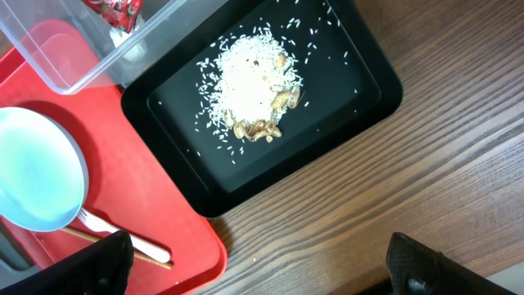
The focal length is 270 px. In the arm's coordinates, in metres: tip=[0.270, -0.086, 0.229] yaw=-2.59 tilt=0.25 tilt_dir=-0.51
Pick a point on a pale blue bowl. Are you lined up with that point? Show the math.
Pale blue bowl: at (44, 179)
Where the gripper would land: (284, 134)
Gap right in the image: about -0.350 m
Gap up in the image: about -0.077 m
Image right, in the arm's axes = (cos(yaw), sin(yaw)) = (cos(-2.59), sin(-2.59)) = (-0.852, -0.524)
Image up, in the arm's axes = (-sin(yaw), cos(yaw)) = (0.524, -0.852)
Move = gap right * image right + gap up * image up = -0.350 * (-0.852, -0.524) + (-0.077) * (0.524, -0.852) = (0.258, 0.249) m
Target = tip + move = (0.270, -0.086) + (0.258, 0.249) = (0.528, 0.163) m
Length of the move = sqrt(0.258^2 + 0.249^2) = 0.359 m
Lined up (within 0.02 m)? 0.359 >= 0.02, so no
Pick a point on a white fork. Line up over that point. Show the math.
White fork: at (95, 224)
Where the gripper would land: (284, 134)
Gap right in the image: about -0.278 m
Gap up in the image: about -0.144 m
Image right, in the arm's axes = (cos(yaw), sin(yaw)) = (cos(-2.59), sin(-2.59)) = (-0.852, -0.524)
Image up, in the arm's axes = (-sin(yaw), cos(yaw)) = (0.524, -0.852)
Move = gap right * image right + gap up * image up = -0.278 * (-0.852, -0.524) + (-0.144) * (0.524, -0.852) = (0.161, 0.268) m
Target = tip + move = (0.270, -0.086) + (0.161, 0.268) = (0.431, 0.182) m
Length of the move = sqrt(0.161^2 + 0.268^2) = 0.313 m
Lined up already (within 0.02 m)? 0.313 >= 0.02, so no
